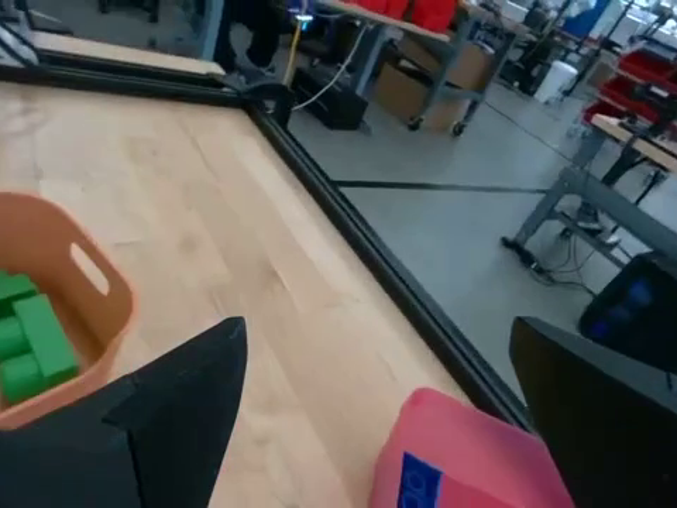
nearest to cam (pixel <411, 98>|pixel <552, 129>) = Pixel <411, 98>.
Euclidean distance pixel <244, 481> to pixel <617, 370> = 1 foot.
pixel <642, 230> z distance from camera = 7 feet.
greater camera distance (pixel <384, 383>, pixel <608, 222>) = Pixel <608, 222>.
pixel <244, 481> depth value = 1 foot.
